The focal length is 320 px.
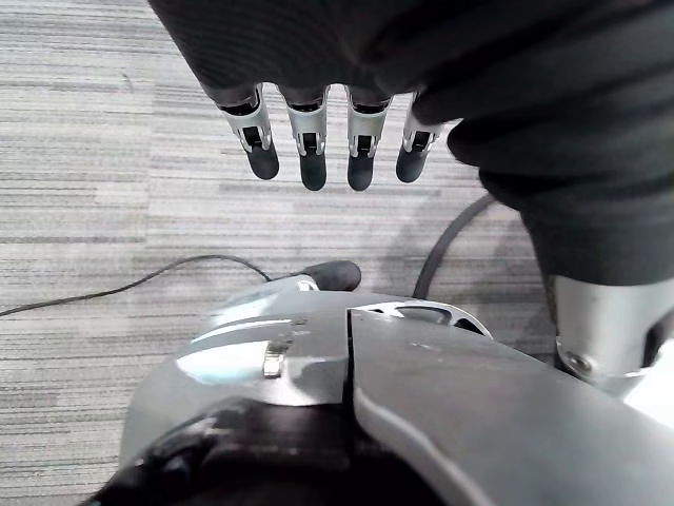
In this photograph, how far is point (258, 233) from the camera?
0.59 metres

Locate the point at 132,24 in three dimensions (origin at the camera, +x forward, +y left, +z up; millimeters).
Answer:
(598, 403, 448)

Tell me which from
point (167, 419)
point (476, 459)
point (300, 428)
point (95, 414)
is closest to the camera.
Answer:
point (476, 459)

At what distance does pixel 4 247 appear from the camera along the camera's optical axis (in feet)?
1.77

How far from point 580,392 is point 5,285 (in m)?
0.79

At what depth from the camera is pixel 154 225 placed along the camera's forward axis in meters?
0.57

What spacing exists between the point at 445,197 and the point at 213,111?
480 millimetres

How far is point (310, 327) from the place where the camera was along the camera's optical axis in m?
0.15

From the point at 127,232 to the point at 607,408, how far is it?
26.43 inches

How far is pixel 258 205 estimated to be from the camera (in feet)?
1.96

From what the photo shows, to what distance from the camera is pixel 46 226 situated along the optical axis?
0.55 metres

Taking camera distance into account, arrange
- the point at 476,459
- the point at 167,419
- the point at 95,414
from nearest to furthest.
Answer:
the point at 476,459 < the point at 167,419 < the point at 95,414

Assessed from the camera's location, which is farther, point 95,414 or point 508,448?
point 95,414

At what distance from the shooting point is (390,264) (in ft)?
2.04

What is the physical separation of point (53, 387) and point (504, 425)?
72.8 centimetres

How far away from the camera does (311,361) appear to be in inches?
4.00

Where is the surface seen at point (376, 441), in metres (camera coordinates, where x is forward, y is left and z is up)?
(0.075, -0.007, -0.042)

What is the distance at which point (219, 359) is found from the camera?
0.11 meters

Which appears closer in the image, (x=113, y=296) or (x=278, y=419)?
(x=278, y=419)

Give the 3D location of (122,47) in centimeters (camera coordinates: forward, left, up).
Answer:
(59.2, 41.6, 40.0)

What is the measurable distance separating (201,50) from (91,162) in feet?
2.15

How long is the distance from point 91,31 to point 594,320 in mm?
864
